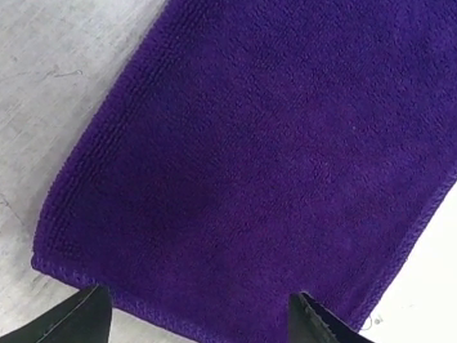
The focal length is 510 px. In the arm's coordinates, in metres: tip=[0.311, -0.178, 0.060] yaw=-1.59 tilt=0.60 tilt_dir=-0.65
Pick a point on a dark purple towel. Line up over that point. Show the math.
Dark purple towel: at (323, 75)
Spot straight below the gripper: (158, 247)
Offset right in the image ~ 0.065 m
Offset up in the image ~ 0.058 m
Image right, in the arm's axes = (cos(yaw), sin(yaw)) = (cos(-1.59), sin(-1.59)) = (-0.019, -1.000)
Image up, in the arm's axes = (-sin(yaw), cos(yaw)) = (1.000, -0.019)
Move = offset right * image right + offset up * image up = 0.065 * (-0.019, -1.000) + 0.058 * (1.000, -0.019) = (0.057, -0.066) m
Target = tip + move = (0.311, -0.178) + (0.057, -0.066) = (0.368, -0.244) m
Length of the move = sqrt(0.057**2 + (-0.066)**2) = 0.087 m
Lined up before moving (within 0.02 m)? 0.087 >= 0.02, so no
